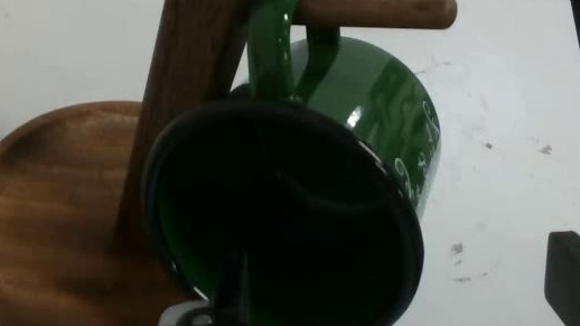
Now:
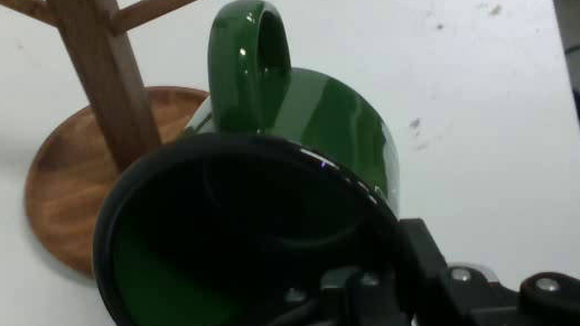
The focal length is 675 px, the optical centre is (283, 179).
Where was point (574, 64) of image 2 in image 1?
hidden
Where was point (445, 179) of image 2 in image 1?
out of view
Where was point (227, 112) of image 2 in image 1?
moved
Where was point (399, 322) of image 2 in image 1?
on the gripper
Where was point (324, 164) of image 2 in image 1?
moved
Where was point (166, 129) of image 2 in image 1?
hidden
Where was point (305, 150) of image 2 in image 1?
moved
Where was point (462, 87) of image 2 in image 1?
[510, 223]
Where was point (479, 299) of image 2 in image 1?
on the gripper
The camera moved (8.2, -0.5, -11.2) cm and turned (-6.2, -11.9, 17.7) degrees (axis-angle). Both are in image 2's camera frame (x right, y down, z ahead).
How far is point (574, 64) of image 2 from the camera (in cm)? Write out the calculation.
Same point in image 1: hidden, so can't triangulate
Depth by eye ~ 126.1 cm
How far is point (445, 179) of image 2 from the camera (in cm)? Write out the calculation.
Same point in image 1: out of view, so can't triangulate
Depth by eye ~ 43.3 cm
